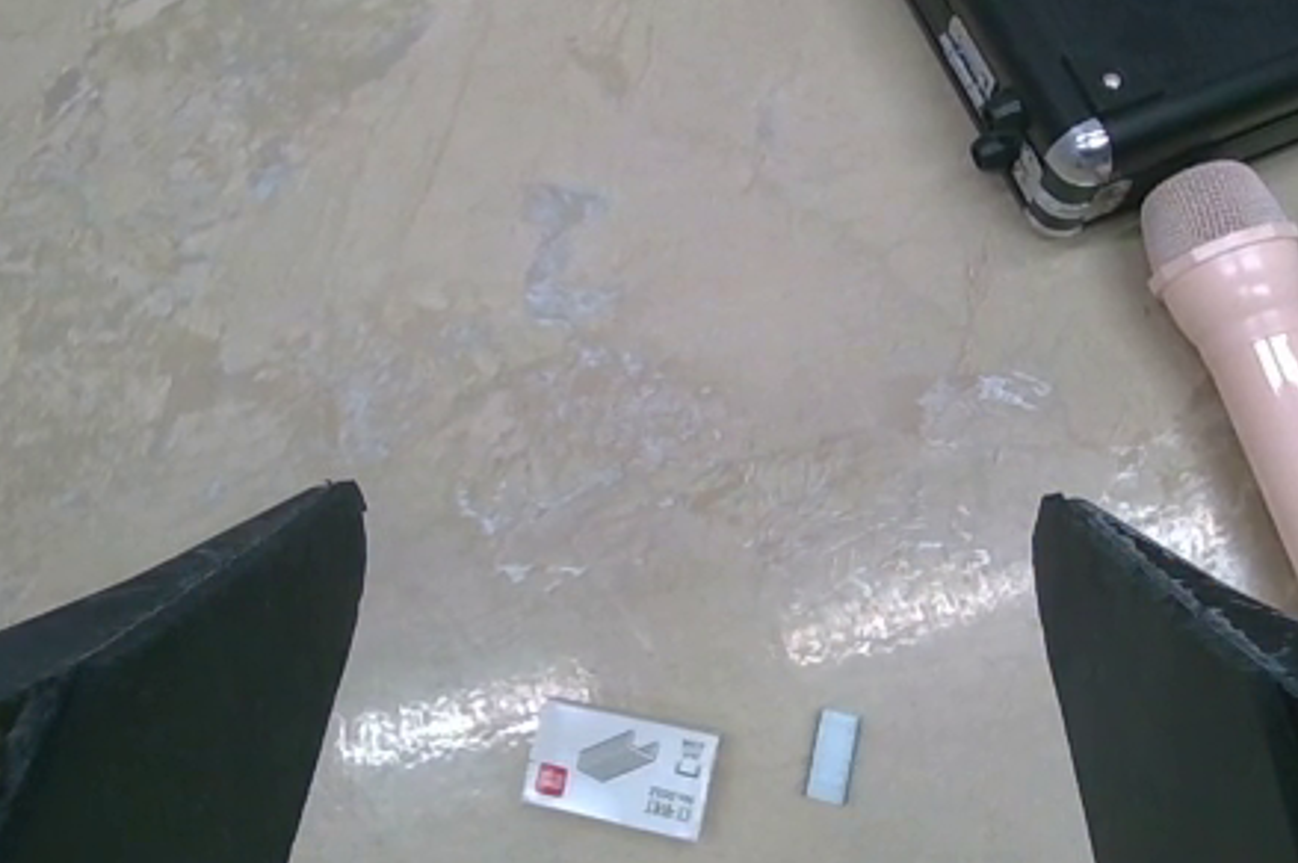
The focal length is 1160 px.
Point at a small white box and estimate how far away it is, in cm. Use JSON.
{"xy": [634, 772], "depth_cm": 33.6}
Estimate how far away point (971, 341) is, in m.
0.40
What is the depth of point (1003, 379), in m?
0.40
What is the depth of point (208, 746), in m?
0.10
